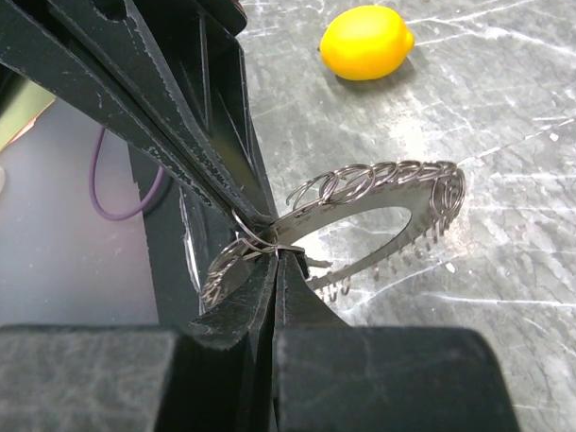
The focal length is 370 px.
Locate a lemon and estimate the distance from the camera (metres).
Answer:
[365, 43], 0.338 metres

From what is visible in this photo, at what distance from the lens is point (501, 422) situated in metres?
0.029

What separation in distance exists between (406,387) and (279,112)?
0.407m

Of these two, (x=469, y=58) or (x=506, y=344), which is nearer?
(x=506, y=344)

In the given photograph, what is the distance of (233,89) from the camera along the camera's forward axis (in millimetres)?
146

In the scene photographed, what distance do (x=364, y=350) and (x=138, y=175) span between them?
0.468 m

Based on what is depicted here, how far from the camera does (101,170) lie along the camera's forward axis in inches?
18.92

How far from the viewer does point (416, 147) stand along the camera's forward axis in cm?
35.0

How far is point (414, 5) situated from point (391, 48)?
0.102 m

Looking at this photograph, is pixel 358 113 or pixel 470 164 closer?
pixel 470 164

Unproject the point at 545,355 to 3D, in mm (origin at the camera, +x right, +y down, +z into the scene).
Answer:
(192, 104, 272)

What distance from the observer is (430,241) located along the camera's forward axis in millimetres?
322

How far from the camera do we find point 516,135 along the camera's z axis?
322mm

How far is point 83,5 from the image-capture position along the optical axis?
0.096 m

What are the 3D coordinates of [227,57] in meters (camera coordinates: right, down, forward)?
(-0.025, -0.064, 0.149)

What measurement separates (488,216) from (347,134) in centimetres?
15.3

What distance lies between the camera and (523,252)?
0.969 feet

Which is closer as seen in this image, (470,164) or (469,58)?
(470,164)
